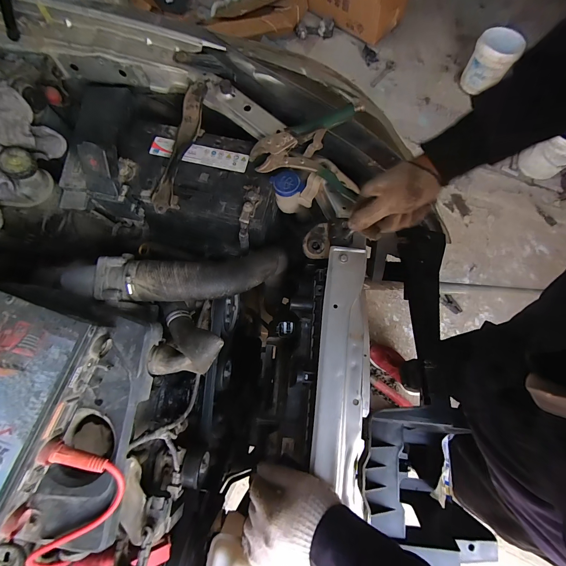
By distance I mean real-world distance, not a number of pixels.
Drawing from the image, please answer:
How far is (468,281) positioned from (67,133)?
5.413ft

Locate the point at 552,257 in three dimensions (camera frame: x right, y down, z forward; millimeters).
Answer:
(1381, -130, 1475)

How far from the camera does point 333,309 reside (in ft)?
1.53

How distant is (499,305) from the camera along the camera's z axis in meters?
1.38

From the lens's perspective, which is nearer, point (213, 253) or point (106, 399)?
point (106, 399)

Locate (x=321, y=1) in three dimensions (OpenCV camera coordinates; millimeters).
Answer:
(264, -1922, 1967)

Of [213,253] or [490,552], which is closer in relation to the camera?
[490,552]

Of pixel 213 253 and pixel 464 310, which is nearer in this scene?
pixel 213 253

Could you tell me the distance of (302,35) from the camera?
2.09 m

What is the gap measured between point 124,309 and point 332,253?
367 mm

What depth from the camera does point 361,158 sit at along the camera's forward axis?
1.844 feet

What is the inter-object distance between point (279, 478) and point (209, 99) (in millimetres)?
686

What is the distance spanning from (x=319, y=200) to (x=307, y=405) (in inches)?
14.84

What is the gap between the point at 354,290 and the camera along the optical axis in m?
0.48

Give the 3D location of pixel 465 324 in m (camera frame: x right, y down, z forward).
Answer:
(0.870, 0.201, 1.377)

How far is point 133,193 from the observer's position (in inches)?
20.98

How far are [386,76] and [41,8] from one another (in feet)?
6.54

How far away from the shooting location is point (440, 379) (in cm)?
47.6

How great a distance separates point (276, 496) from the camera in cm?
38.4

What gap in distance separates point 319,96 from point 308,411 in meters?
0.58

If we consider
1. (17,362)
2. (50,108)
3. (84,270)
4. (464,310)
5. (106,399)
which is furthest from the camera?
(464,310)

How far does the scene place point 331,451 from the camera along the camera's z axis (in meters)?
0.42

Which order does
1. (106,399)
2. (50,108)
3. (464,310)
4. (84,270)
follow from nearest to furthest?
(106,399)
(84,270)
(50,108)
(464,310)
